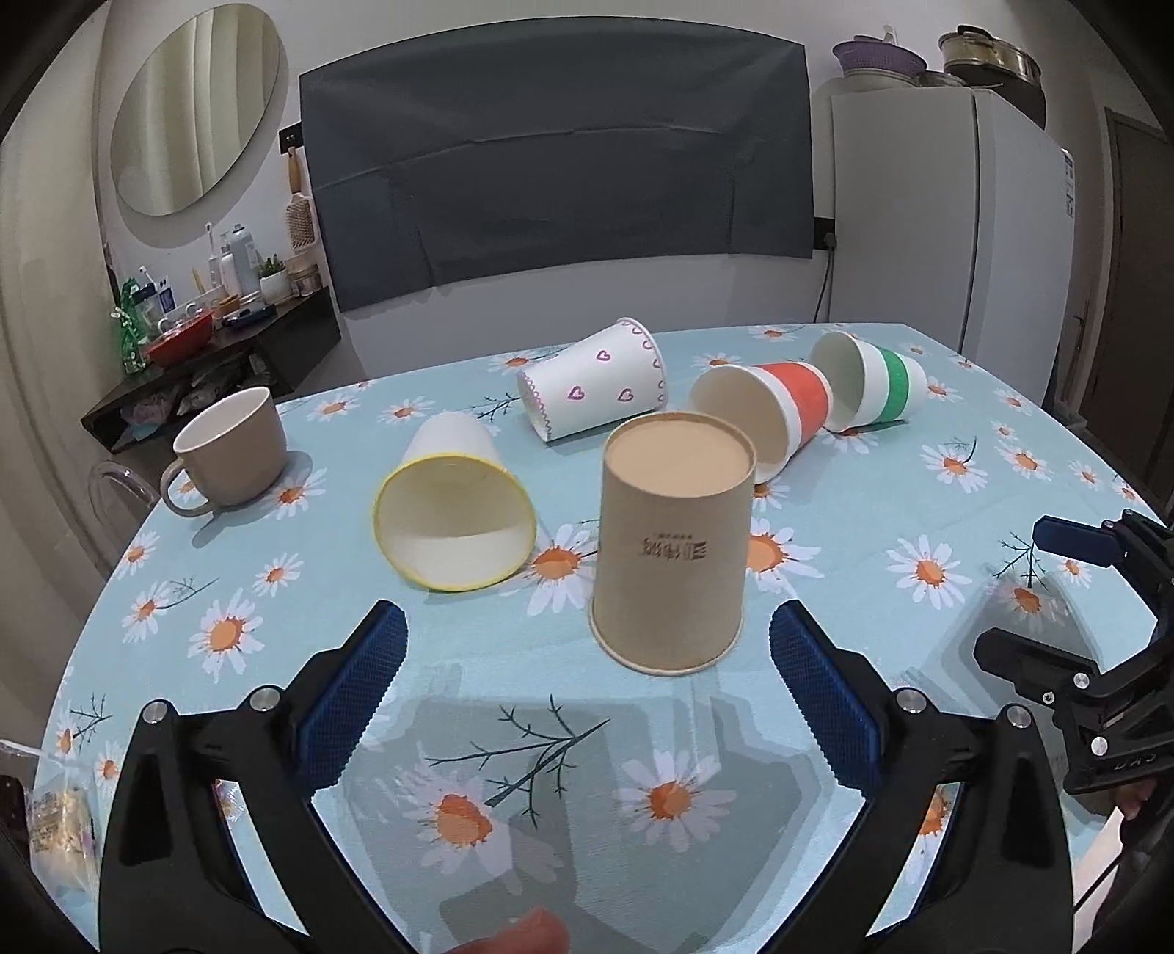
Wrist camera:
(1) Looking at the kraft-brown paper cup, how wide is it (inches)?
Solution: 2.0 in
(2) Of the two, the white fridge and the kraft-brown paper cup, which one is farther back?
Solution: the white fridge
(3) Tell me the distance from the viewpoint to the brown mug at (230, 452). Measure in inches.
Solution: 10.1 in
